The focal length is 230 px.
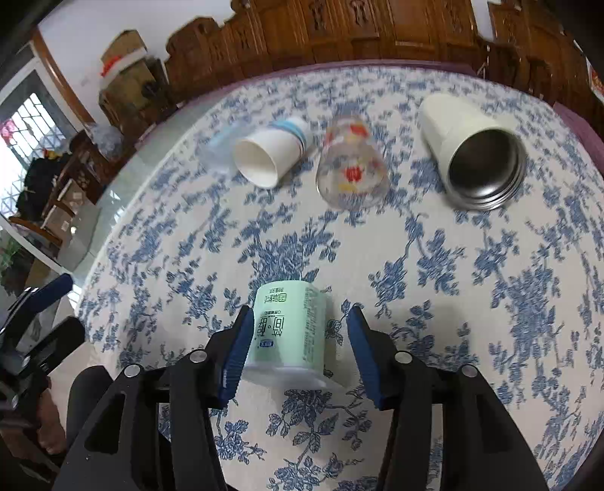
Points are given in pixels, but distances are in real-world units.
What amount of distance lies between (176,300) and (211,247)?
2.83 inches

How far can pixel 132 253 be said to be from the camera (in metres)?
0.303

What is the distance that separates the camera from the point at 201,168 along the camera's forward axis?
1.194 ft

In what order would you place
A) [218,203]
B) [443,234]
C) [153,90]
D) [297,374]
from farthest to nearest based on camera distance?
1. [153,90]
2. [218,203]
3. [443,234]
4. [297,374]

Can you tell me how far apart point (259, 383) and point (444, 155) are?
226 mm

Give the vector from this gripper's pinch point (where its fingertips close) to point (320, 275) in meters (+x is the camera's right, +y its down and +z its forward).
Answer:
(0.015, -0.019, 0.065)

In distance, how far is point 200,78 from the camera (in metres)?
1.231

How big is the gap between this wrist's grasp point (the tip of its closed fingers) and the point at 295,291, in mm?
20

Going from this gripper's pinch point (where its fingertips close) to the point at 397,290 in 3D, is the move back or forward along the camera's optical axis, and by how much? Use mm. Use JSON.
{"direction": "forward", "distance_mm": 39}

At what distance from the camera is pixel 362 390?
13.8cm

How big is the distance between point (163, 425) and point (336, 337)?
19.6 centimetres

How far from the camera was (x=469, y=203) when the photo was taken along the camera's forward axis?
17.5 centimetres

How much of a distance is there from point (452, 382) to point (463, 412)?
1.7 cm

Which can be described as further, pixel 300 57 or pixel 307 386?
pixel 300 57

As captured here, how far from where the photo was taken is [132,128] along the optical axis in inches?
47.39

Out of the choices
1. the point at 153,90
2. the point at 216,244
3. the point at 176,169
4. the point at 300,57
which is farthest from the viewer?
the point at 153,90

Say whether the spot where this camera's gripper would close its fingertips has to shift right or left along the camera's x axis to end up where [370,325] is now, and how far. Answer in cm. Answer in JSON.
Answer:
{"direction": "right", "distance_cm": 5.1}

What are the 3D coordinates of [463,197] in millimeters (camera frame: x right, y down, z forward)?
(153, -54, 176)

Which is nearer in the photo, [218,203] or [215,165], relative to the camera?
[218,203]

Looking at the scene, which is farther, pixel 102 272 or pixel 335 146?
pixel 102 272

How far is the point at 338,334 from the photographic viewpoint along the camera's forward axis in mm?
165

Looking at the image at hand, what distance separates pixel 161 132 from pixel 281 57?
2.748 feet

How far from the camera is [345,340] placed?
0.161 meters

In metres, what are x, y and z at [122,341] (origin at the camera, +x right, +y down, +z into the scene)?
(-0.231, 0.112, 0.220)

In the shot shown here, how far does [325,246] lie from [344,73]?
0.531 meters

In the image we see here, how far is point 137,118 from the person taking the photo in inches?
47.78

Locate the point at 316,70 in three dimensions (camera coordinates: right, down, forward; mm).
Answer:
(79, -907, 879)
